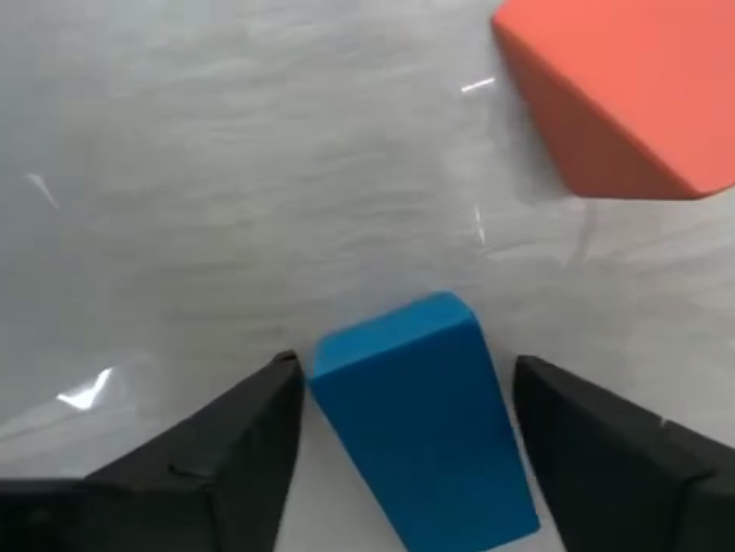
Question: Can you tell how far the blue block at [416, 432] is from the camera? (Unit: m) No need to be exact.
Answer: 0.09 metres

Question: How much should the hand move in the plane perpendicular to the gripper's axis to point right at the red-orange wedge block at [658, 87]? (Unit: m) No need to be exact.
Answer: 0.03 metres to the right, then 0.06 metres up

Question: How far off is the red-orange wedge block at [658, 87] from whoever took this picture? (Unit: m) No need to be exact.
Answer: 0.07 metres

